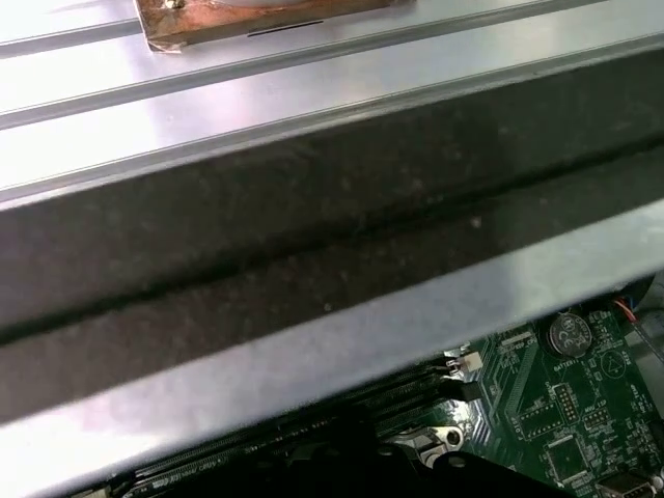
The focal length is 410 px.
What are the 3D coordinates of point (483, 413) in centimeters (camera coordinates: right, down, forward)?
(6.5, 6.9, 17.6)

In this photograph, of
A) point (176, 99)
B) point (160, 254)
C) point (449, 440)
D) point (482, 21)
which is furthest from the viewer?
point (482, 21)

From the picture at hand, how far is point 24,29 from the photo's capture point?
21.4 centimetres

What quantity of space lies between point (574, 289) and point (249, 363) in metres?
0.03

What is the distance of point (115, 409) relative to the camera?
26mm

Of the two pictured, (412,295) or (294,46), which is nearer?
(412,295)

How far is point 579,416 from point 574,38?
0.23 meters

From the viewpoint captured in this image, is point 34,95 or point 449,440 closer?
point 449,440

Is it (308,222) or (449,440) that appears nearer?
(308,222)

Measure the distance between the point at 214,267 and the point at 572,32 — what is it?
1.029ft

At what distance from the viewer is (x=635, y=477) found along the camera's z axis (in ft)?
0.57

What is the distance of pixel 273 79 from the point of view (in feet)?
0.74

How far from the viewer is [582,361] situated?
0.612 ft

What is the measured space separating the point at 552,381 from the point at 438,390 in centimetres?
5.5

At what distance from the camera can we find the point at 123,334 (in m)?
0.03

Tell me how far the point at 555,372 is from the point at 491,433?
0.135 ft

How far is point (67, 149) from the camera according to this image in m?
0.20

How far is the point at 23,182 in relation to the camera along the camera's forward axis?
0.20 m

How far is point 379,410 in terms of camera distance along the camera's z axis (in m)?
0.17

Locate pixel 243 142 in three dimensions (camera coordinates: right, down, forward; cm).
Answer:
(-4.7, -5.9, 21.6)

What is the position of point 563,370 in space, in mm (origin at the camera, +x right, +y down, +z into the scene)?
(105, 53, 184)

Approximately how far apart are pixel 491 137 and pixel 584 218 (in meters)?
0.01

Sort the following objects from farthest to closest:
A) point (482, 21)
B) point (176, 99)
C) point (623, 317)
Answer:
1. point (482, 21)
2. point (176, 99)
3. point (623, 317)
